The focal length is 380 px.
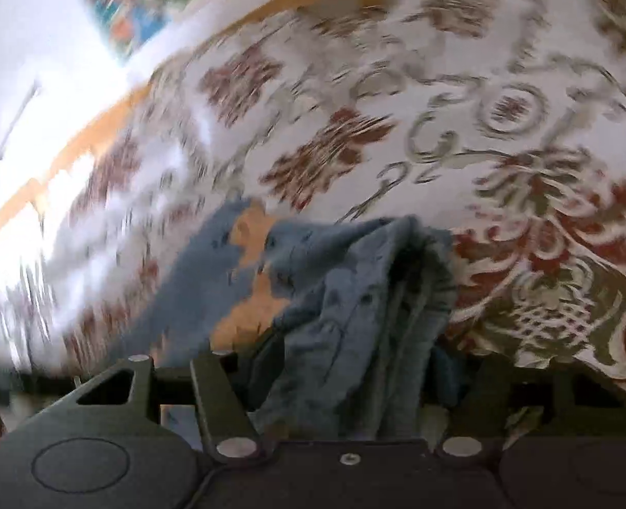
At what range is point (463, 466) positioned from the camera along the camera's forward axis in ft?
0.164

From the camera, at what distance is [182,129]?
1.940 feet

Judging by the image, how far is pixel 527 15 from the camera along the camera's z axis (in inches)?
12.65

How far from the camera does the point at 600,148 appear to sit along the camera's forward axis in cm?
16.7

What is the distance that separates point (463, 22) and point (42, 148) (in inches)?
68.01

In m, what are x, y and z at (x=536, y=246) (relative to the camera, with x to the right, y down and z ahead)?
(0.110, -0.003, 0.167)

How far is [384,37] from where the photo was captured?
466 mm

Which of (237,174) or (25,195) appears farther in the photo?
(25,195)

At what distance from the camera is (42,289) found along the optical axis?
1.347 ft

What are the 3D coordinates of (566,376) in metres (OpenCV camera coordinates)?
(0.057, 0.029, 0.070)

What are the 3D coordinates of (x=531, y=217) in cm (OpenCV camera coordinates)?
(11.3, -1.9, 17.5)

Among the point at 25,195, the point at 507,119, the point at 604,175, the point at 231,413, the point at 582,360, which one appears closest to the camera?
the point at 231,413

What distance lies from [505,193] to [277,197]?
236mm

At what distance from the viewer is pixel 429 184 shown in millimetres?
246

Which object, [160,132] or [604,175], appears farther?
[160,132]

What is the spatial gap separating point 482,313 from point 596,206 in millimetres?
82

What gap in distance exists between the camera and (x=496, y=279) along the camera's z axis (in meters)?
0.171

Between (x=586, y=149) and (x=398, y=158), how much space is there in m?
0.166

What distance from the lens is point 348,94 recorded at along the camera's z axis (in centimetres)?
46.8

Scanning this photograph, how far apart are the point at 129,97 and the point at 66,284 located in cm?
57.2

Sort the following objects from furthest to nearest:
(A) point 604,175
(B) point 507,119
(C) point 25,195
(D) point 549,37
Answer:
(C) point 25,195 → (D) point 549,37 → (B) point 507,119 → (A) point 604,175

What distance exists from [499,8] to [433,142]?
24.6 centimetres

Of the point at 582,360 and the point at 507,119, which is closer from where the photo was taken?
the point at 582,360
